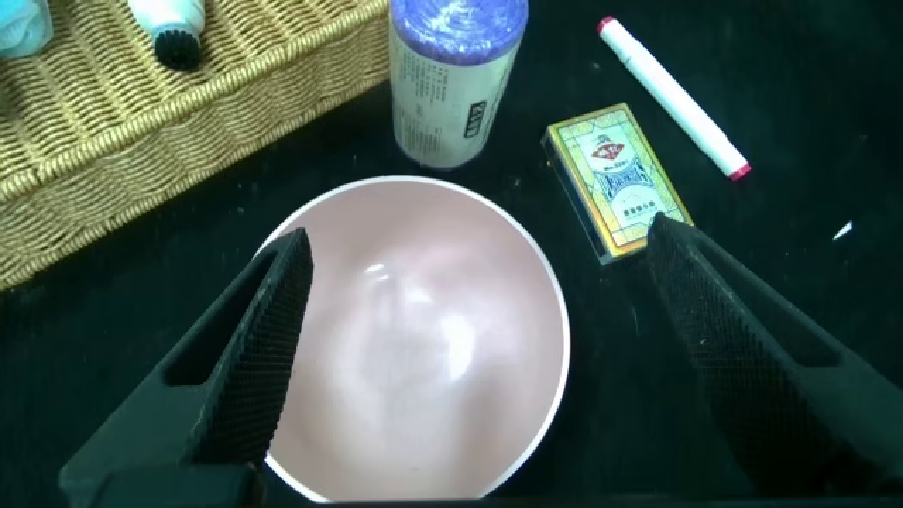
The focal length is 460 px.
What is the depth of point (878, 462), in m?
0.061
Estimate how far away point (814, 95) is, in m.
0.350
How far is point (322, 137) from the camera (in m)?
0.303
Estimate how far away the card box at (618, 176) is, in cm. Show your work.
True span: about 6.6 cm
Opposite edges: (570, 201), (657, 157)
Apparent span = sqrt((657 - 570)^2 + (201 - 157)^2) = 97 px
Depth = focal length * true span / apparent span = 460 * 6.6 / 97 = 31.3 cm
